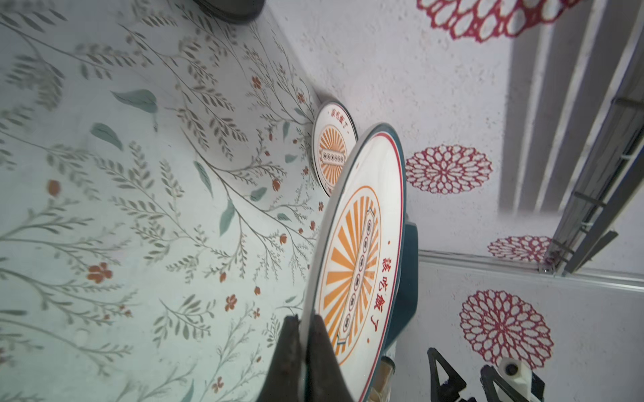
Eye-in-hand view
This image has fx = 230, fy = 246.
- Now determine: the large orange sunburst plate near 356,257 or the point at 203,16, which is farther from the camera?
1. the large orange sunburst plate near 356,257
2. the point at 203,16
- 2
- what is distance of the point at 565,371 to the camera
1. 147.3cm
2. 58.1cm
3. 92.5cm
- 2
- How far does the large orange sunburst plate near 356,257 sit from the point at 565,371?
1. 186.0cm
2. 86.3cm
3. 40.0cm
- 2
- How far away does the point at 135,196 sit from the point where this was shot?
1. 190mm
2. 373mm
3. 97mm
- 1
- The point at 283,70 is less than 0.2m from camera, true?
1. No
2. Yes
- 1
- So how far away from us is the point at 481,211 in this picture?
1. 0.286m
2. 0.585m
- 2
